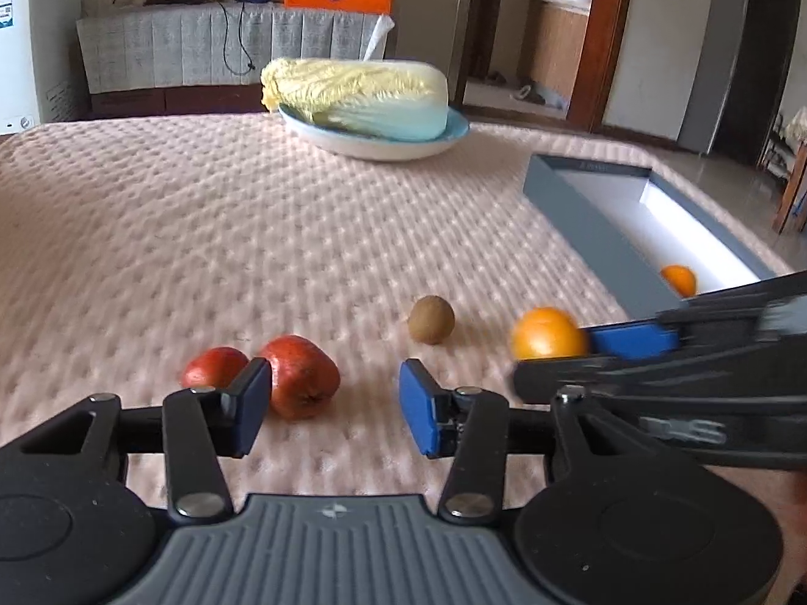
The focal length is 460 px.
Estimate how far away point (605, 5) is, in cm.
202.3
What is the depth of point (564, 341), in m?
0.173
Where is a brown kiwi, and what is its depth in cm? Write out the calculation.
Pixel: (431, 318)
Edges: (431, 295), (431, 344)
Apparent span = 344 - 295 = 49 px
Physical span ≈ 2.6 cm
Depth = focal length × physical span / apparent span = 460 × 2.6 / 49 = 24.4 cm
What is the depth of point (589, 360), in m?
0.143
